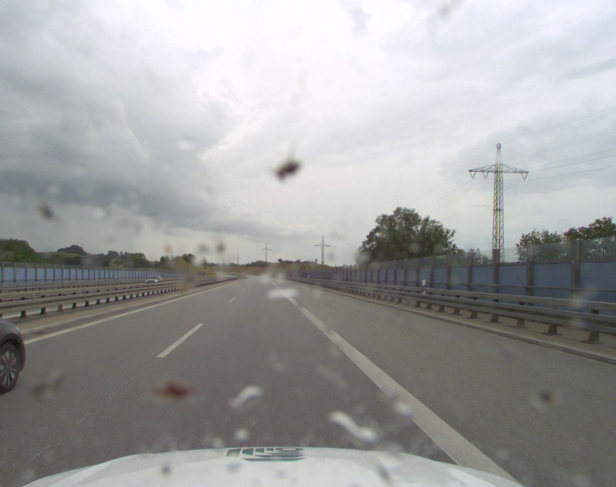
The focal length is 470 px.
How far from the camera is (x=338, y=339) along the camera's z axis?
10822 mm

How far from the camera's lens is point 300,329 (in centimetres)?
1273

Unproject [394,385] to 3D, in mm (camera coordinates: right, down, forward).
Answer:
(1128, 1889, 6354)

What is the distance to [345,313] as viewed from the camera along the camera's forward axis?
58.8 feet

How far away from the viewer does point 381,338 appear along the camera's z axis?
10786 mm

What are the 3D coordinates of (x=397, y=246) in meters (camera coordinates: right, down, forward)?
(8.05, 0.33, 44.69)

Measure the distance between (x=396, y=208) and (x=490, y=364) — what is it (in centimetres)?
4099

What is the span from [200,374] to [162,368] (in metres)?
0.85

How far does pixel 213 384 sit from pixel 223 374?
57cm

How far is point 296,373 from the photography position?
7.13 m

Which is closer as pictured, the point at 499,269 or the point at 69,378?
the point at 69,378

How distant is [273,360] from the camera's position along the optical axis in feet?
26.5

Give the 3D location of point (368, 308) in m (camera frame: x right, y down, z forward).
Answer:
(2.53, 2.79, 20.51)

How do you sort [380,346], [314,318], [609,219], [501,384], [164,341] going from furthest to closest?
1. [609,219]
2. [314,318]
3. [164,341]
4. [380,346]
5. [501,384]

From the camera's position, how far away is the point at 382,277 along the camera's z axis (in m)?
31.4

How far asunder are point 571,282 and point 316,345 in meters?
7.11

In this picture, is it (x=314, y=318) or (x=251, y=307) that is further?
(x=251, y=307)

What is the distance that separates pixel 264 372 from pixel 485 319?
31.5ft

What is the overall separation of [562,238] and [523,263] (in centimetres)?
6975

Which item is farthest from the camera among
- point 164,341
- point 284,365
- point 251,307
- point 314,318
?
point 251,307

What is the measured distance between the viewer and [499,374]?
7.11 metres

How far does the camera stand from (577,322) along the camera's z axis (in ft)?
32.6
